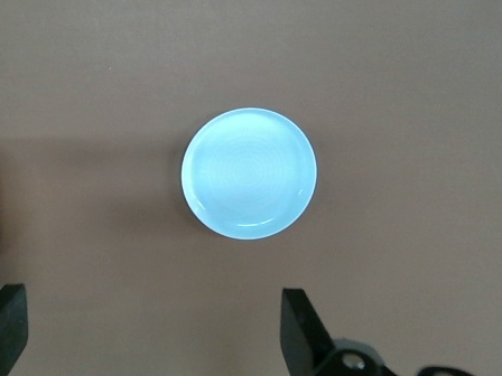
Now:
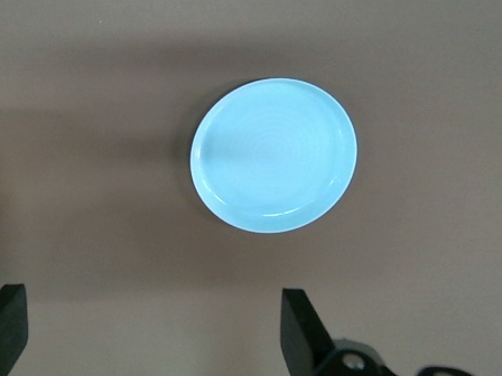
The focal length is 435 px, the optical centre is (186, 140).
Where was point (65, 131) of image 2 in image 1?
[80, 155]
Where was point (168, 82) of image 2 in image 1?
[163, 114]
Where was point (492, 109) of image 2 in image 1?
[423, 131]
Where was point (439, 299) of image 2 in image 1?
[404, 303]
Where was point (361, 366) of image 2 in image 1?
on the gripper
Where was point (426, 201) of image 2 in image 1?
[380, 212]
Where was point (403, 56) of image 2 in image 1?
[347, 90]
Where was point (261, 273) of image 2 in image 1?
[245, 280]
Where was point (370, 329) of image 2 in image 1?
[346, 334]
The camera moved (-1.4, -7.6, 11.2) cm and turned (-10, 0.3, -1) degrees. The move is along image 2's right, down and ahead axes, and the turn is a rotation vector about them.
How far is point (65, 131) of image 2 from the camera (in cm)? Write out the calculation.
In image 1: (80, 155)
Lens distortion: small
With the camera's turn undone = (80, 155) rotated by (10, -0.3, 1) degrees = (77, 77)
Parallax in y = 77 - 131 = -54 px
Pixels from centre = 77 - 140 = -63 px
Depth = (focal length * move down - pixels from centre * move ahead) / parallax = (435 * (-7.6) - (-63) * 11.2) / (-54) = (-3306 - (-705.6)) / (-54) = -2600.4 / (-54) = 48.2 cm
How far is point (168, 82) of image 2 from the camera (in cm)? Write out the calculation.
In image 1: (163, 114)
Lens distortion: small
With the camera's turn undone = (163, 114) rotated by (10, -0.3, 1) degrees = (161, 36)
Parallax in y = 36 - 82 = -46 px
Pixels from centre = 36 - 140 = -104 px
Depth = (focal length * move down - pixels from centre * move ahead) / parallax = (435 * (-7.6) - (-104) * 11.2) / (-46) = (-3306 - (-1164.8)) / (-46) = -2141.2 / (-46) = 46.5 cm
